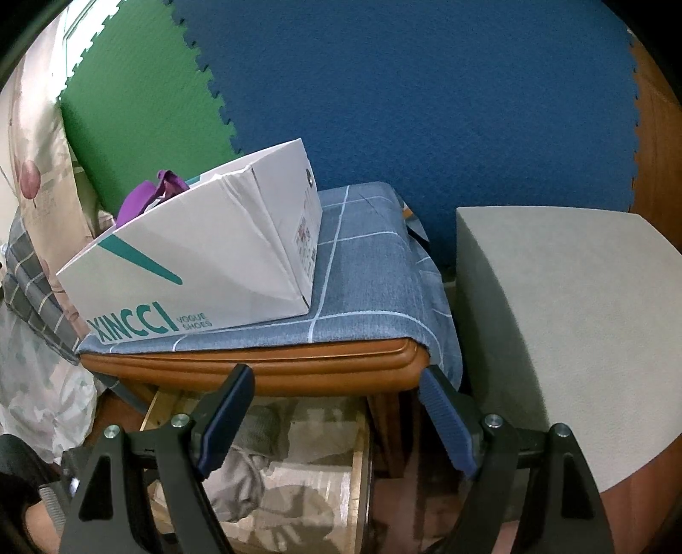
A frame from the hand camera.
[request] At what distance from the camera does the point at (371,287) appear? [meters] A rough figure will do. Tell me briefly.
[reply] Measured from the camera, the point at (371,287) is 0.18 m away.
[request] At what distance from the camera does the drawer at (360,468) appear? [meters] A rough figure will do. Tell me briefly.
[reply] Measured from the camera, the drawer at (360,468) is 0.21 m away.
[request] At what distance from the camera does the white XINCCI shoe box at (204,272) appear? [meters] A rough figure will do. Tell me briefly.
[reply] Measured from the camera, the white XINCCI shoe box at (204,272) is 0.16 m away.
[request] At what distance from the camera does the point at (423,166) appear? [meters] A rough figure will do. Tell me briefly.
[reply] Measured from the camera, the point at (423,166) is 0.48 m away.
[request] At what distance from the camera does the blue checked cloth at (362,264) appear? [meters] A rough figure will do. Tell me briefly.
[reply] Measured from the camera, the blue checked cloth at (362,264) is 0.21 m away.
[request] At what distance from the camera does the point at (190,113) appear? [meters] A rough figure will do. Tell me briefly.
[reply] Measured from the camera, the point at (190,113) is 0.46 m away.
[request] What's the depth of the point at (553,261) in this frame? [meters] A rough figure will do. Tell me briefly.
[reply] From the lens, the point at (553,261) is about 0.21 m away.
